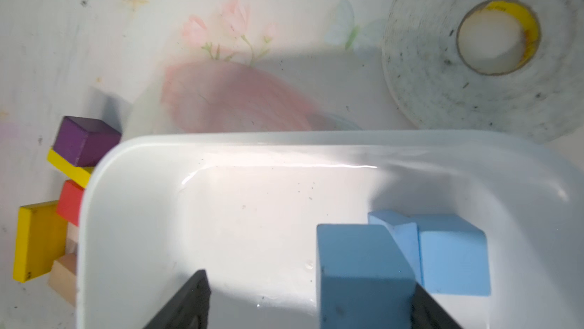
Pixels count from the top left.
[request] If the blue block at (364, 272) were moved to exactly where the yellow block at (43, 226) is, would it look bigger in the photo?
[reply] No
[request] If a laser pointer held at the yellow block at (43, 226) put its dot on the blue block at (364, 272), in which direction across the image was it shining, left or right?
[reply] Right
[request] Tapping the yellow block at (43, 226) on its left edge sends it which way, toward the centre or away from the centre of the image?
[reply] Toward the centre
